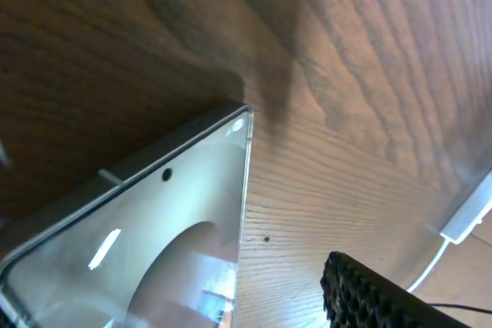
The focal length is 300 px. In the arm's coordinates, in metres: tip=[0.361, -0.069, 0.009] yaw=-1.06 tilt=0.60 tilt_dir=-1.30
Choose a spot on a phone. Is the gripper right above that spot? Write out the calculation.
Phone: pixel (140, 246)
Spot straight below the gripper: (187, 249)
Gap right in the image ~ -0.017 m
Gap up in the image ~ 0.016 m
Image right, in the arm's axes = (cos(yaw), sin(yaw)) = (cos(-1.06), sin(-1.06)) = (0.489, -0.872)
Image up, in the arm's axes = (-sin(yaw), cos(yaw)) = (0.872, 0.489)
Move = gap right * image right + gap up * image up = -0.017 * (0.489, -0.872) + 0.016 * (0.872, 0.489) = (0.006, 0.023) m
Target = tip + move = (0.361, -0.069) + (0.006, 0.023) = (0.367, -0.046) m
Distance to move = sqrt(0.006**2 + 0.023**2) = 0.024 m
Lined up (within 0.02 m)? 0.024 >= 0.02, so no
